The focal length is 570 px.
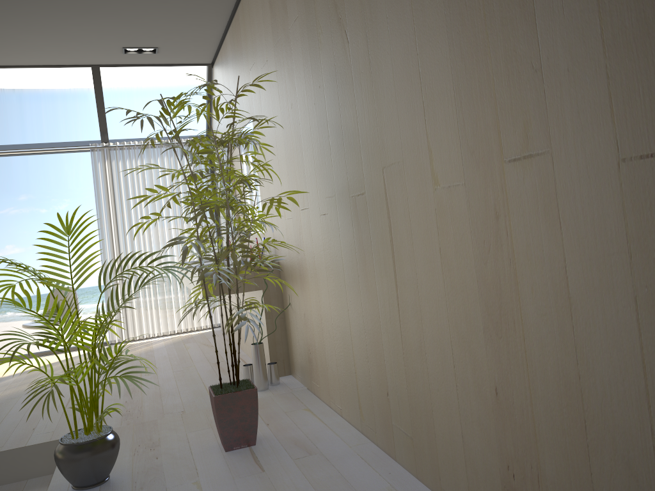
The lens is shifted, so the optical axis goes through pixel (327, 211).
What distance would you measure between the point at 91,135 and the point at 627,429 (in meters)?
16.3

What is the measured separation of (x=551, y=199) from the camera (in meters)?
1.30

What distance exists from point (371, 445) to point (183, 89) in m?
15.0

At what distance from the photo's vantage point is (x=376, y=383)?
2.41m

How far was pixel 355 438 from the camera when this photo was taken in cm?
257

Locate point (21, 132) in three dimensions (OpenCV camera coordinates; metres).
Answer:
(-8.08, -2.10, 14.95)

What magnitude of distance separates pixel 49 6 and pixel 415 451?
12.5ft

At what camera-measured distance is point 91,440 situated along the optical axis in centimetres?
232

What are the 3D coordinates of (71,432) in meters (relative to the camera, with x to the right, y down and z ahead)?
(-1.06, 0.92, 2.35)

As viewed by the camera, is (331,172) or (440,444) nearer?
(440,444)

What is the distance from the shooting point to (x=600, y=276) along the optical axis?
118 cm

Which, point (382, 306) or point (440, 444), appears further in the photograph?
point (382, 306)

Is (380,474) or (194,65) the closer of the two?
(380,474)

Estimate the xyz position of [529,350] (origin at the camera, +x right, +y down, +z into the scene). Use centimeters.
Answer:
(51, 35, 142)

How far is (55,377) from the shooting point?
2250 mm

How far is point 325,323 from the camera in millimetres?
3001

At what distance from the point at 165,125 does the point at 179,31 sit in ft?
38.6

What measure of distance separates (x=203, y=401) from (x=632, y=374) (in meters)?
2.82

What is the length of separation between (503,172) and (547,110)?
0.73 feet

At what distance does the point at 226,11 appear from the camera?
14.7 feet

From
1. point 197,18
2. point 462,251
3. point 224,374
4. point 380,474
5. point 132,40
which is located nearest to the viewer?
point 462,251

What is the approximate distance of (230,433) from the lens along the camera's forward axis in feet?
8.47

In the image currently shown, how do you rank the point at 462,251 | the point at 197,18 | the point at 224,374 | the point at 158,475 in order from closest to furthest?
the point at 462,251 → the point at 158,475 → the point at 224,374 → the point at 197,18
